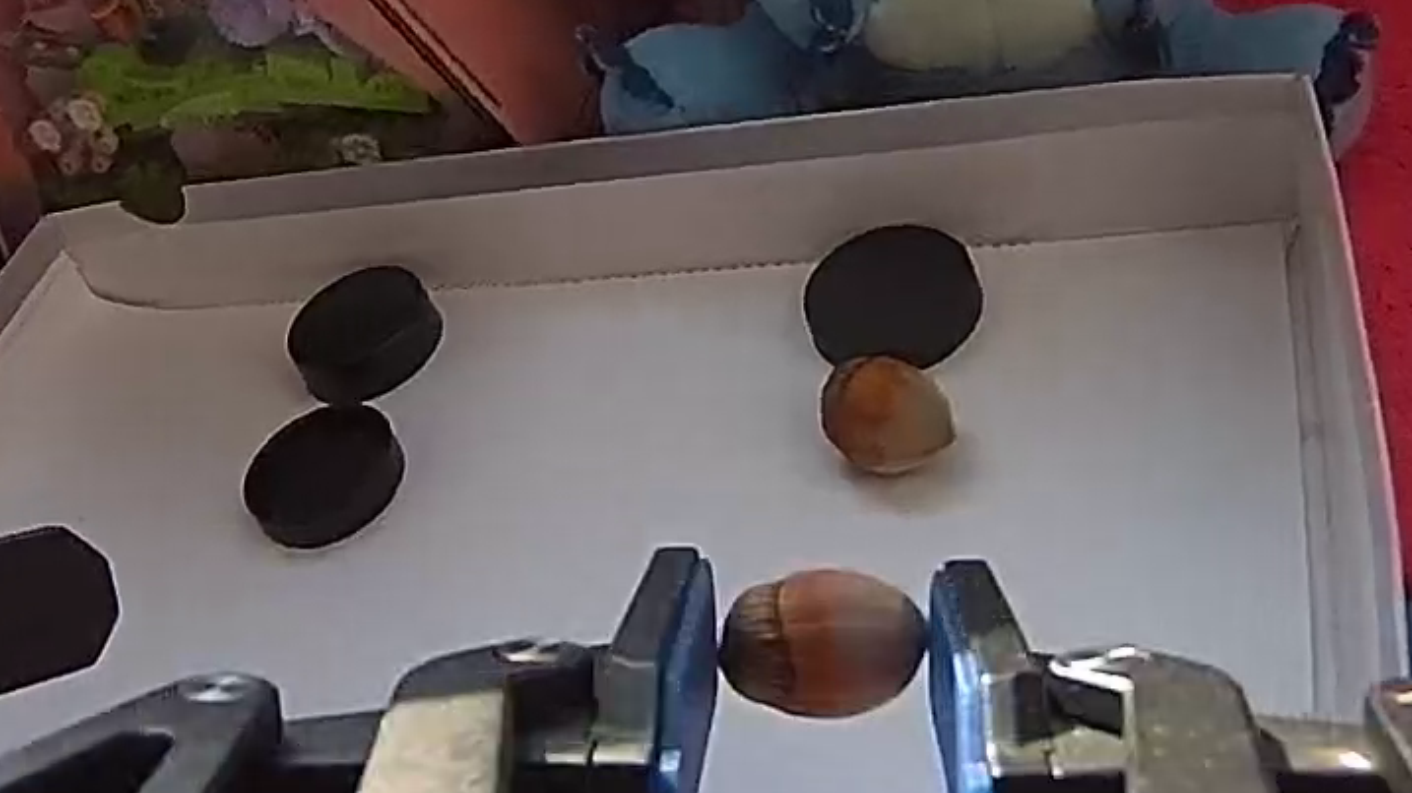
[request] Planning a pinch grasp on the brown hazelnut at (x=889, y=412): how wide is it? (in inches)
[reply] About 0.9 inches
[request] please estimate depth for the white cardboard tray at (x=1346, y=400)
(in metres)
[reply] About 0.204 metres
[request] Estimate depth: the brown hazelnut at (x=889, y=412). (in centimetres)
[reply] About 24.1 centimetres
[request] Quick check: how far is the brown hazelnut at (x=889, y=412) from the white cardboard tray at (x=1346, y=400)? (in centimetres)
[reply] About 7.5 centimetres
